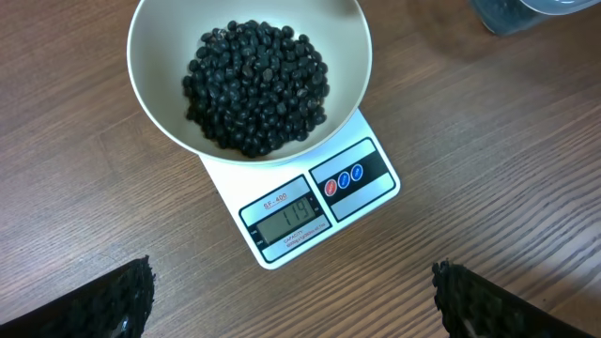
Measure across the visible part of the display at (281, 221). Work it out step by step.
True span ≈ 5.0 cm
Edges: (262, 234), (309, 205)
Span in pixels = √((309 − 262)² + (234 − 205)²) = 55 px
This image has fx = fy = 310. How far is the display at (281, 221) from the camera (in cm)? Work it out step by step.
Distance = focal length × true span ÷ span in pixels = 310 × 5.0 ÷ 55 = 28.2 cm
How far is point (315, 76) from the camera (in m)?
0.27
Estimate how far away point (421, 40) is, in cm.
33.8
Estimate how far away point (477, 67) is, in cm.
33.8
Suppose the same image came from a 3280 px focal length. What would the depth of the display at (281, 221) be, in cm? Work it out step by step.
Distance = focal length × true span ÷ span in pixels = 3280 × 5.0 ÷ 55 = 298.2 cm
